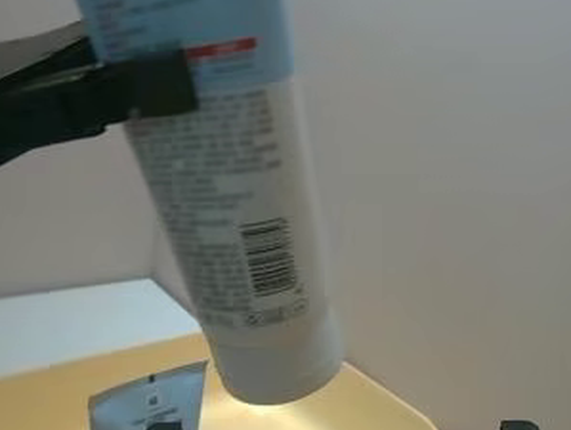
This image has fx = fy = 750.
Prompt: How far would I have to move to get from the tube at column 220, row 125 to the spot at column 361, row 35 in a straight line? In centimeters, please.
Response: 40.4 centimeters.

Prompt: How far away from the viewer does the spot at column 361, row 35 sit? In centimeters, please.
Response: 60.7 centimeters.

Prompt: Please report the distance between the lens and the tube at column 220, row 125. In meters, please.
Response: 0.227 meters.

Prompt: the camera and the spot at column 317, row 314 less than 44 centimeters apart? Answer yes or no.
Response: Yes.

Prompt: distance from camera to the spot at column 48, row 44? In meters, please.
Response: 0.263 meters.

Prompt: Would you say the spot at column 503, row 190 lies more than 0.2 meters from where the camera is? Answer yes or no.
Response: Yes.

